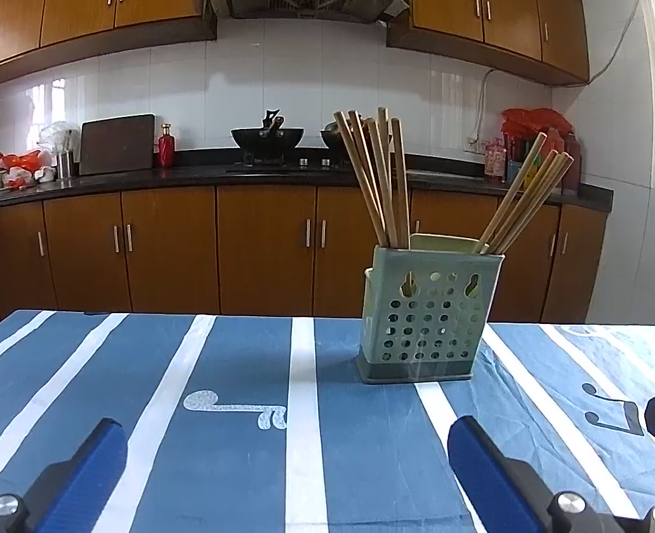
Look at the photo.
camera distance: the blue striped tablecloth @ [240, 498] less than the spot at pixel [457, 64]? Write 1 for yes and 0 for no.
1
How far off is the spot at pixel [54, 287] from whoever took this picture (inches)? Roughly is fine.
about 55 in
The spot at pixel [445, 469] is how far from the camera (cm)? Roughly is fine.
about 27 cm
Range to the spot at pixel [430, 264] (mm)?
about 353 mm
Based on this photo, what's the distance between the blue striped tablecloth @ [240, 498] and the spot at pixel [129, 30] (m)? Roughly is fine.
about 1.89 m
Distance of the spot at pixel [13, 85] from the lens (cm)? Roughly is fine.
about 157 cm
